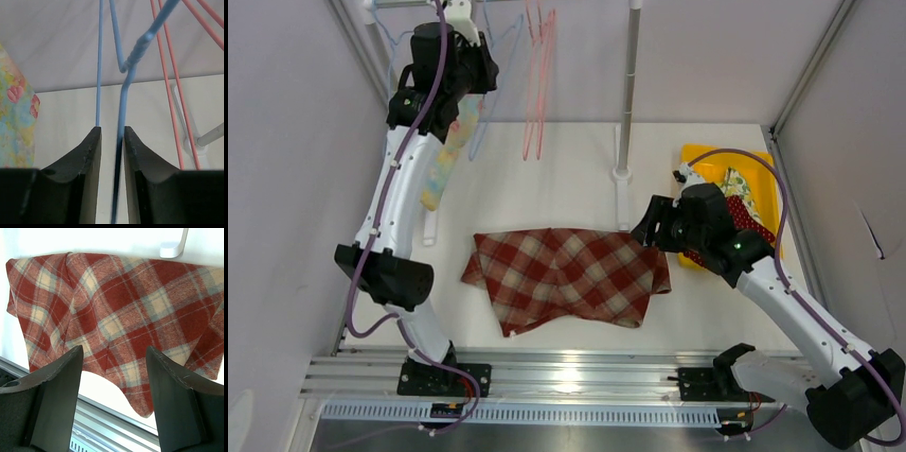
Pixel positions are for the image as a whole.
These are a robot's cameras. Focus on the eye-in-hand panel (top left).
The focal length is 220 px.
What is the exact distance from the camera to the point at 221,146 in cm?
60.3

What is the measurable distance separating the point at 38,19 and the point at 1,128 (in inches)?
8.11

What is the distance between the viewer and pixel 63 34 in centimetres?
42.5

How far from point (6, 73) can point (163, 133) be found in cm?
42.1

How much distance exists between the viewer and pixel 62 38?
43.7cm

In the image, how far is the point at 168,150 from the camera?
582mm

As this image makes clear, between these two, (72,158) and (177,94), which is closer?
(72,158)

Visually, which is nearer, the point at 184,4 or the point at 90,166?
the point at 90,166

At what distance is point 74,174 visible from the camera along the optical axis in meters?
0.072

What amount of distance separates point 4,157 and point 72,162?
9.19 inches

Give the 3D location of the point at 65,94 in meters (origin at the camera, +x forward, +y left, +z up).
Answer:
(0.617, 0.131, 0.052)

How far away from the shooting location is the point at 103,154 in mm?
559

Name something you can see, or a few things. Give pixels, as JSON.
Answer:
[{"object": "blue hanger", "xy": [141, 42]}]

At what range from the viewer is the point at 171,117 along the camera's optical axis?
24.14 inches

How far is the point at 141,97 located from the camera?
63.9 centimetres

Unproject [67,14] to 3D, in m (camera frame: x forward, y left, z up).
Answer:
(0.383, 0.080, 0.174)

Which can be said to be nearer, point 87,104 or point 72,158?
point 72,158

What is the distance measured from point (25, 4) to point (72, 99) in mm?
301
